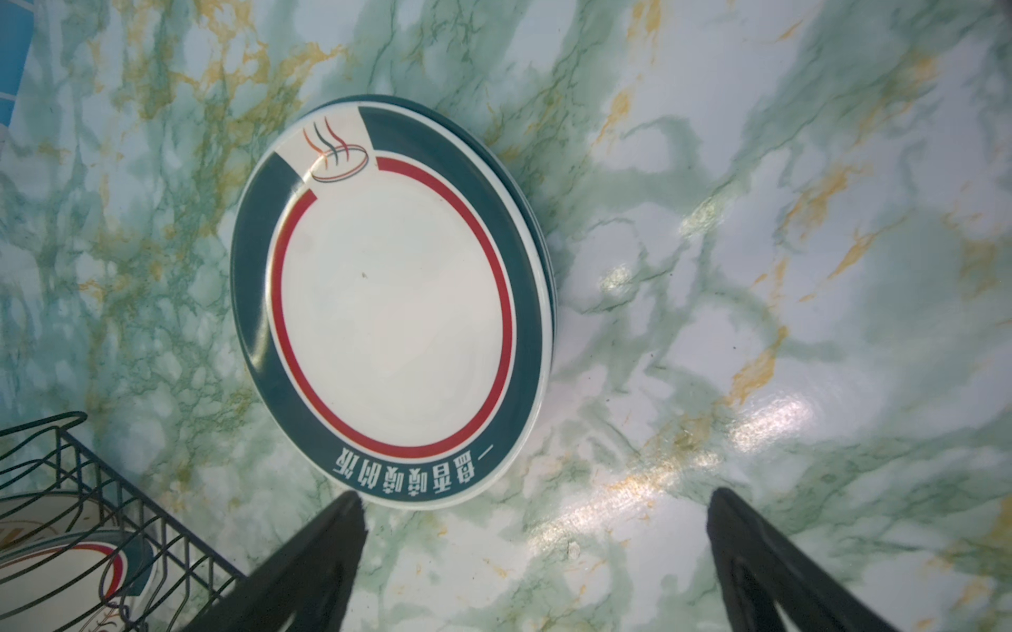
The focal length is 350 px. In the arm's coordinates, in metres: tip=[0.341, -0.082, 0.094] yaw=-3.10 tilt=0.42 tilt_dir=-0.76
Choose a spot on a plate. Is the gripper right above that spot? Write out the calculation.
Plate: at (391, 288)
Going straight down, the gripper lands at: (582, 388)
Gap right in the image: about -0.098 m
Gap up in the image: about 0.044 m
Image right, in the arm's axes = (cos(yaw), sin(yaw)) = (cos(-3.10), sin(-3.10)) = (-0.999, -0.042)
Image up, in the arm's axes = (-sin(yaw), cos(yaw)) = (0.042, -0.999)
Move = gap right * image right + gap up * image up = -0.098 * (-0.999, -0.042) + 0.044 * (0.042, -0.999) = (0.100, -0.040) m
Target = tip + move = (0.341, -0.082) + (0.100, -0.040) = (0.441, -0.122) m
Length of the move = sqrt(0.100^2 + (-0.040)^2) = 0.108 m
Lined up (within 0.02 m)? 0.108 >= 0.02, so no
